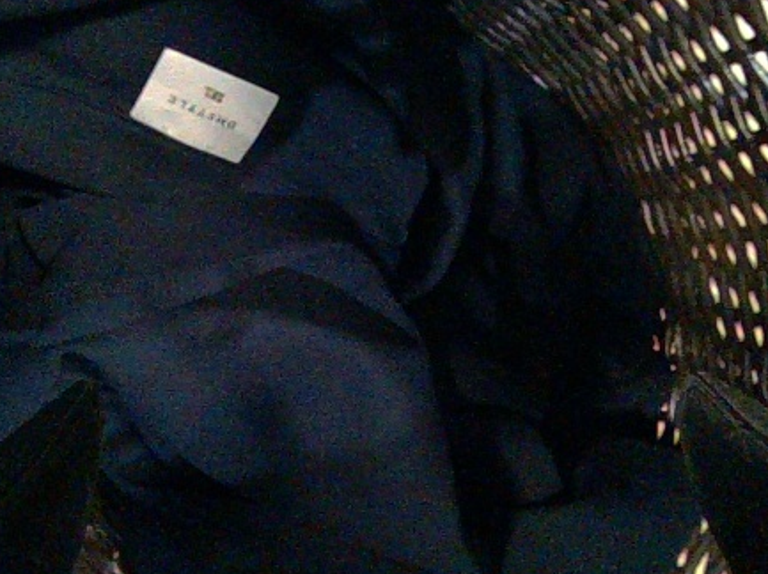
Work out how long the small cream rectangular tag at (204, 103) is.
3.7cm.
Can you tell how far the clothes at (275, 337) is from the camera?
20.3cm.
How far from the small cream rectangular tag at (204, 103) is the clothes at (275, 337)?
7.2cm.
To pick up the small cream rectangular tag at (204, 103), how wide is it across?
2.5cm.
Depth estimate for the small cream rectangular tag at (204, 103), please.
20.9cm.
